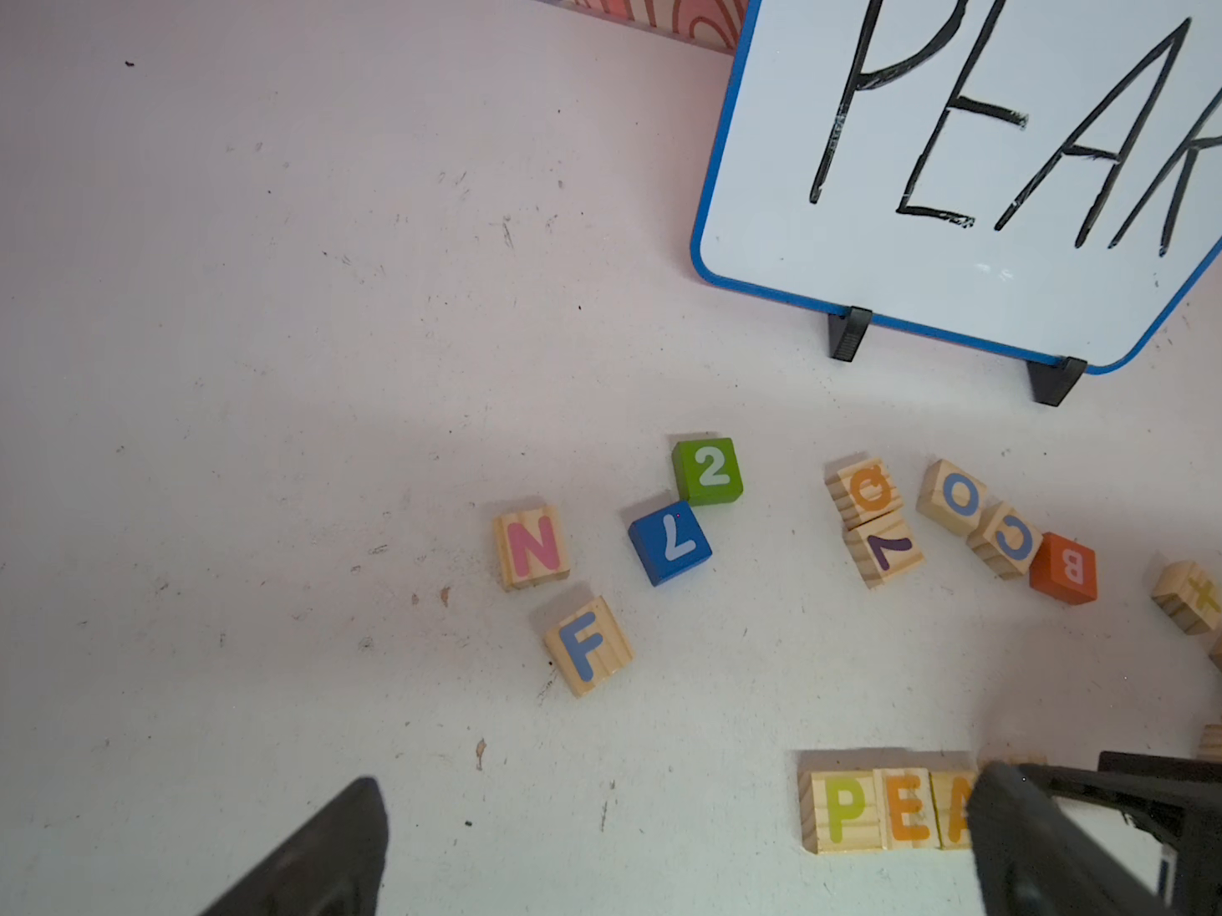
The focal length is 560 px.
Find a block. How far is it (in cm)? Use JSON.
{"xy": [666, 534], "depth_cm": 26.4}
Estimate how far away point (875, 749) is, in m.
0.27
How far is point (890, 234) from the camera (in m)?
0.31
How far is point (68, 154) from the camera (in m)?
0.28
